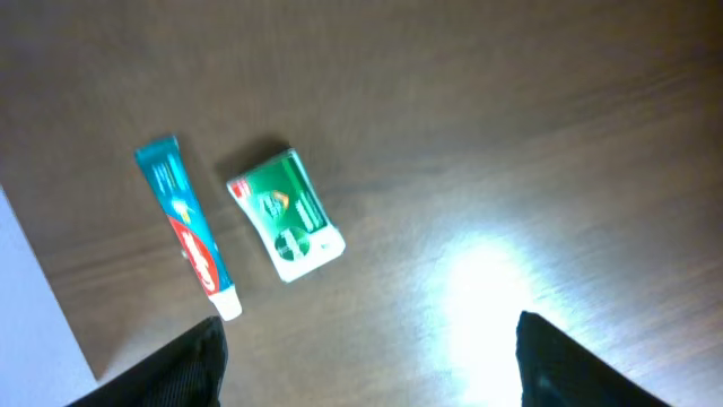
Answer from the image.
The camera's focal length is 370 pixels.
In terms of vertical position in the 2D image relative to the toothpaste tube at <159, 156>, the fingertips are further down.
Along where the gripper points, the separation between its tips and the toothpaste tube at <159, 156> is 7.3 inches.
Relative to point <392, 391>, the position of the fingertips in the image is higher.
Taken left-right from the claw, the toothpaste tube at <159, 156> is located 5.8 inches to the left.
